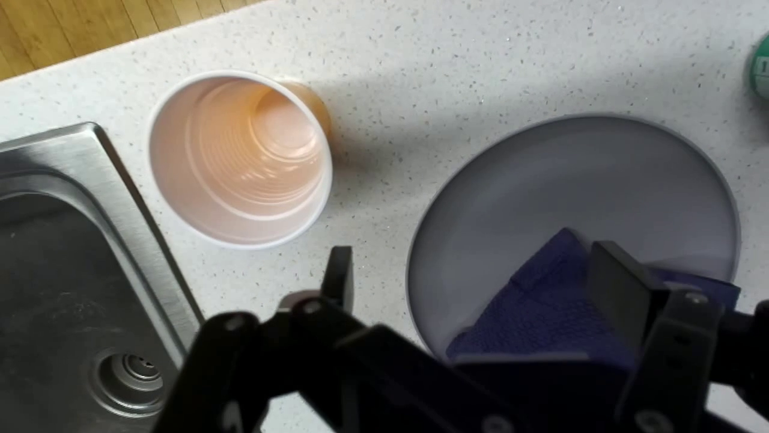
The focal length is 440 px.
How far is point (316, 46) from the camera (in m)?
0.307
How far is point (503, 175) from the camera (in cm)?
33.6
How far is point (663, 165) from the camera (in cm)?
33.1
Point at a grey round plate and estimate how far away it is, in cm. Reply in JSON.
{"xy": [604, 176], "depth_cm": 33.6}
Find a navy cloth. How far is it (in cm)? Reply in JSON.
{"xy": [541, 317], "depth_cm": 36.2}
